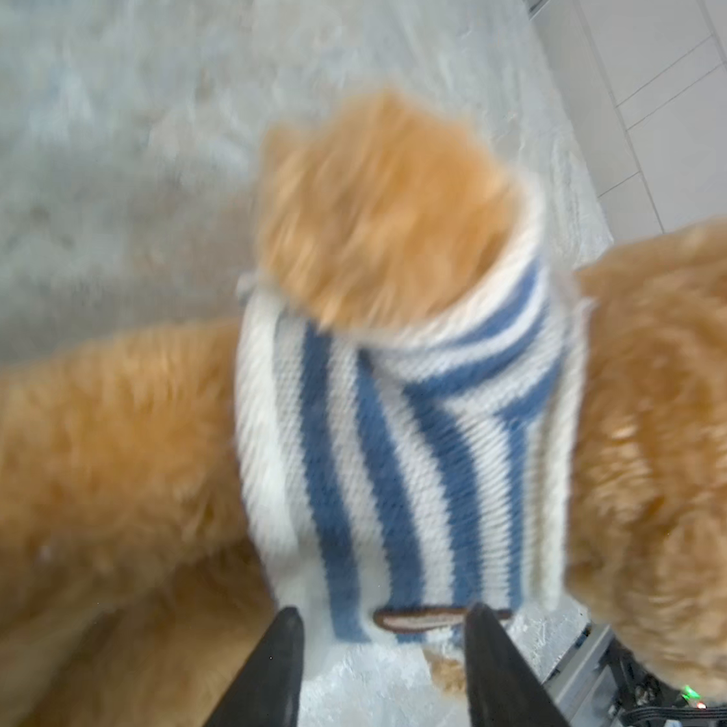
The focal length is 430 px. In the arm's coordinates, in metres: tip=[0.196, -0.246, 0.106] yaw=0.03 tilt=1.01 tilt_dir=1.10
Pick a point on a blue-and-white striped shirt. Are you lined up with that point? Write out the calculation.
Blue-and-white striped shirt: at (408, 436)
Going straight down, the gripper lands at: (326, 621)
Gap right in the image ≈ -0.002 m
Gap up in the image ≈ 0.037 m
Image right, in the arm's axes = (cos(yaw), sin(yaw)) = (cos(0.03), sin(0.03)) = (1.000, 0.030)
Image up, in the arm's axes = (-sin(yaw), cos(yaw)) = (-0.030, 1.000)
Move = gap right · image right + gap up · image up = -0.002 · (1.000, 0.030) + 0.037 · (-0.030, 1.000) = (-0.003, 0.037) m
Target = tip + move = (0.196, -0.246) + (-0.003, 0.037) = (0.193, -0.209) m
Distance to move = √((-0.003)² + 0.037²) = 0.037 m
Lined up (within 0.02 m)? 0.037 ≥ 0.02, so no
